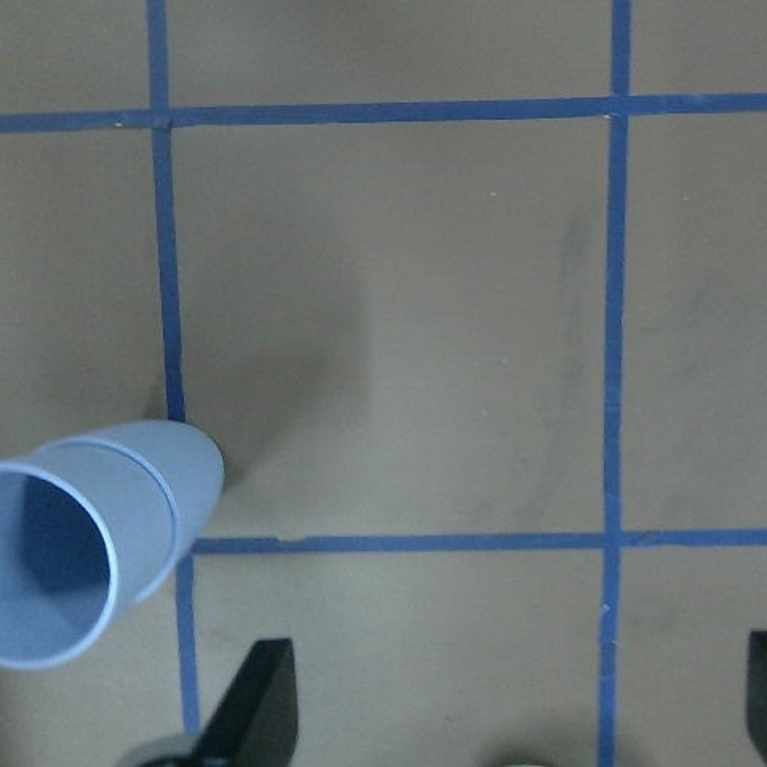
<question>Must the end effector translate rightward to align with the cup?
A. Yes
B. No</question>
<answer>B. No</answer>
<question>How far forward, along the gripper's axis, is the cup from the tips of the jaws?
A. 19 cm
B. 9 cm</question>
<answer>A. 19 cm</answer>
